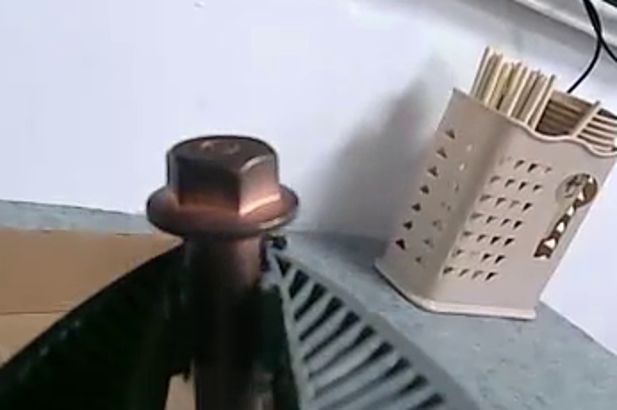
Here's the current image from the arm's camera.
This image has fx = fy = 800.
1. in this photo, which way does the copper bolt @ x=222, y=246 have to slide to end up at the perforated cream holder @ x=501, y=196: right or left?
right
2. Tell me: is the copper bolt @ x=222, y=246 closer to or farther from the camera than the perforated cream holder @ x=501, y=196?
closer
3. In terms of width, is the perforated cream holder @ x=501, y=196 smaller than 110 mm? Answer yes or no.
no
